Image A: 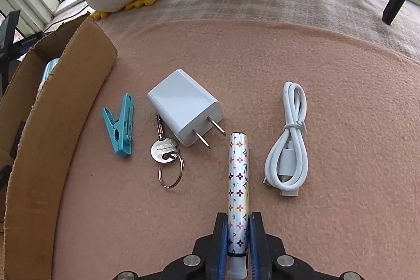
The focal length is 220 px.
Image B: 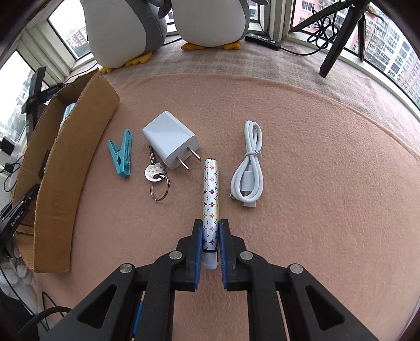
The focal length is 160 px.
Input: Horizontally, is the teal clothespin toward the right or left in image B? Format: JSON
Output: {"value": "left"}
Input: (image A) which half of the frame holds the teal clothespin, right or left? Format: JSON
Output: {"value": "left"}
